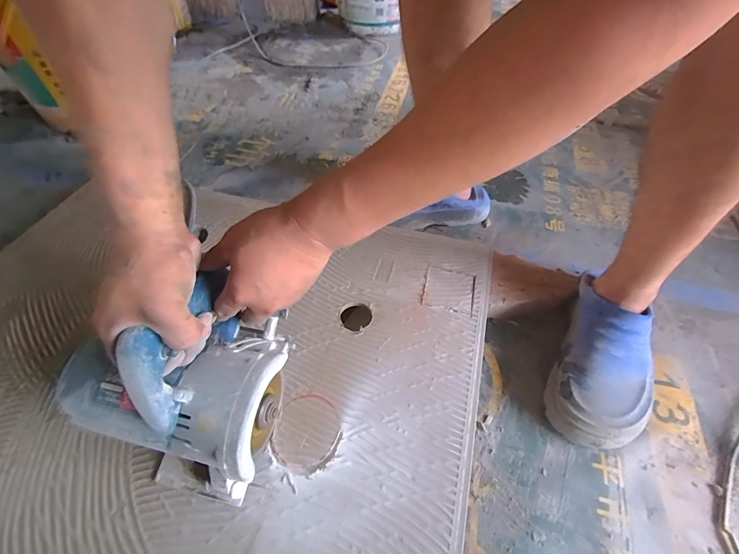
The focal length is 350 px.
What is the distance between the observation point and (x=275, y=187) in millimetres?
753

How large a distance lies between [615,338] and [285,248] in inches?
16.00

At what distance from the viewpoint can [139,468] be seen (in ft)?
1.21

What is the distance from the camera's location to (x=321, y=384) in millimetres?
424

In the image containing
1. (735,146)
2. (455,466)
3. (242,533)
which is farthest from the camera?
(455,466)

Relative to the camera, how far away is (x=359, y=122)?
90.0 centimetres

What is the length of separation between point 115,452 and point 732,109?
638mm

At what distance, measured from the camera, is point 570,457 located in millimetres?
425

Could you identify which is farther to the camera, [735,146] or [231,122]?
[231,122]

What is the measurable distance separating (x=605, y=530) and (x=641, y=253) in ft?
1.00

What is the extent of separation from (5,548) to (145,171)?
0.38 m

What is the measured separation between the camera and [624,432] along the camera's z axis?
405mm

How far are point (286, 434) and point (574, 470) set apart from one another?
0.34 metres

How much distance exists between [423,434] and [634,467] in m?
0.26

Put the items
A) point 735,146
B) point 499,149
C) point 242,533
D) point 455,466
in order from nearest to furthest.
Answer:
point 499,149, point 735,146, point 242,533, point 455,466

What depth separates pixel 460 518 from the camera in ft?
1.13

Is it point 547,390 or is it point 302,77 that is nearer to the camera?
point 547,390

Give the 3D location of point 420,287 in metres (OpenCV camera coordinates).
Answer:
(0.075, 0.016, 0.514)

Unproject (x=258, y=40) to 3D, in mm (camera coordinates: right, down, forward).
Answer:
(-388, -828, 1236)

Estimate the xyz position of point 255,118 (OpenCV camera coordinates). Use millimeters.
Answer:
(-303, -419, 933)

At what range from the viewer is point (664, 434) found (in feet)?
1.45

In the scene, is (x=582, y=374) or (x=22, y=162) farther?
(x=22, y=162)

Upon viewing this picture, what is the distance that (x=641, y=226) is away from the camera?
0.39 m
